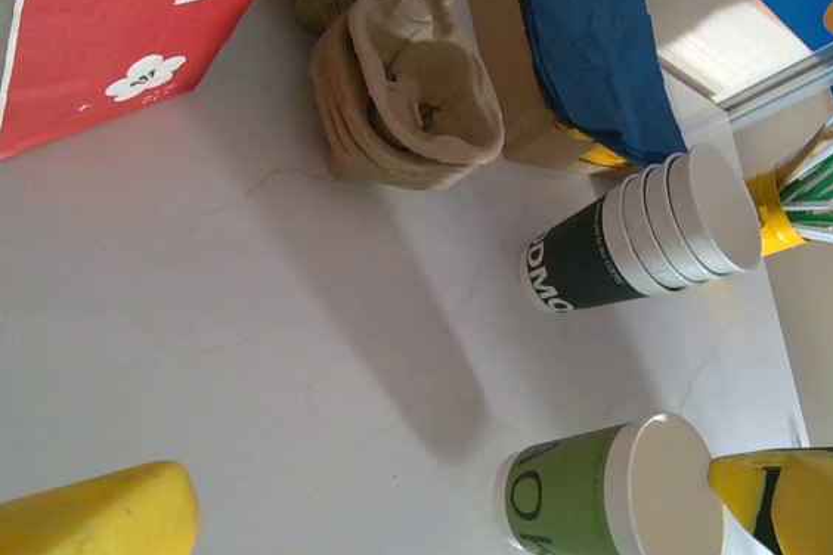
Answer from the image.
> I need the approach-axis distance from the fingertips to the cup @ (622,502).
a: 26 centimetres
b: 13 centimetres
b
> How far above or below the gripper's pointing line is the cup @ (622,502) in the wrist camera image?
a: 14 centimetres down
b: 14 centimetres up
a
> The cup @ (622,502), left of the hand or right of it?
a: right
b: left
a
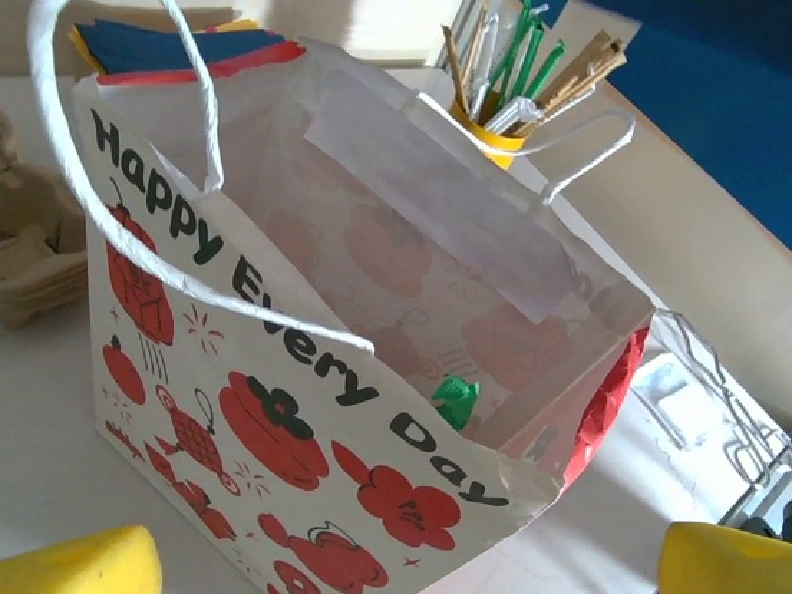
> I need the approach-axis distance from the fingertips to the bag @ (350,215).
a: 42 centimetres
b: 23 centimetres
b
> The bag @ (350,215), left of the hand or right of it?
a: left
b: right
a
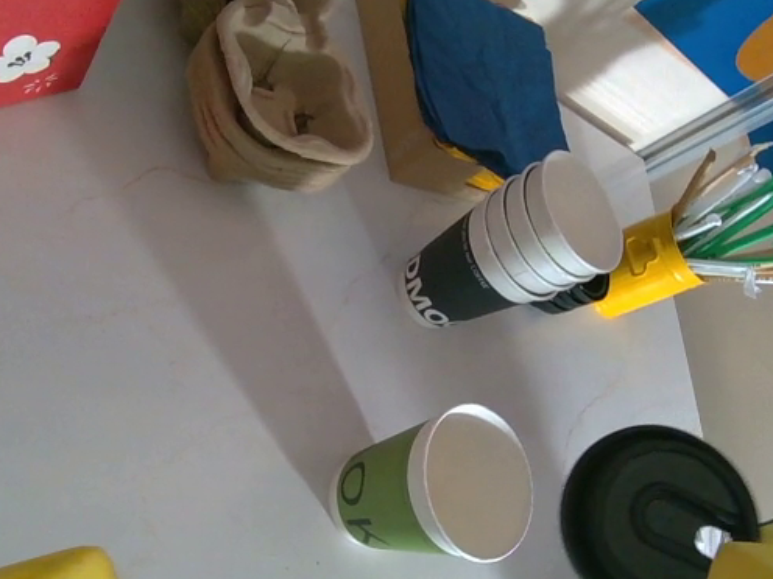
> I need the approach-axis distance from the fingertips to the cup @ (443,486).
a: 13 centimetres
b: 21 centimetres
b
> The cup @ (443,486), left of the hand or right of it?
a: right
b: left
a
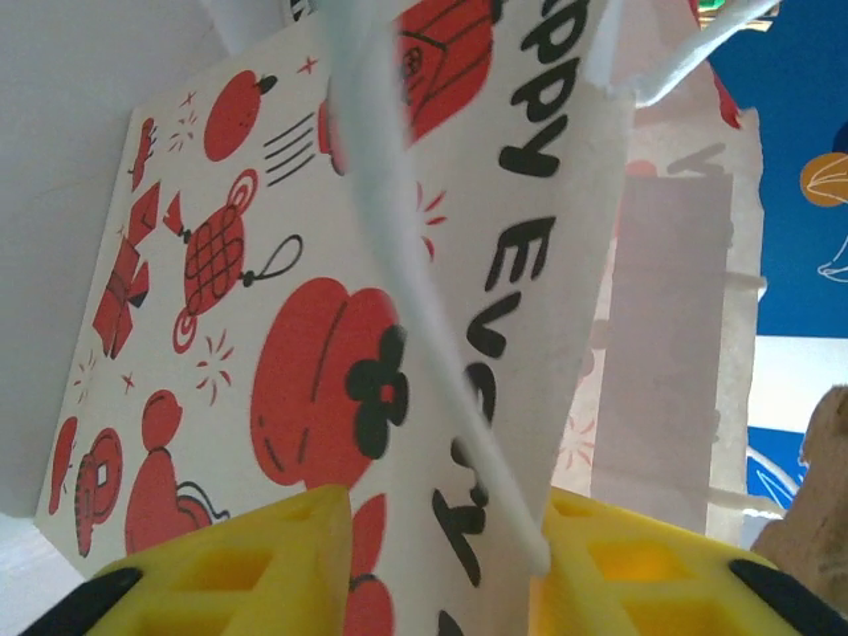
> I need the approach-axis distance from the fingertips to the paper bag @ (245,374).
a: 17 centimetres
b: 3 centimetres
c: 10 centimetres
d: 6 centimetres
d
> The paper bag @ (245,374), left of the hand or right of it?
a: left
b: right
a
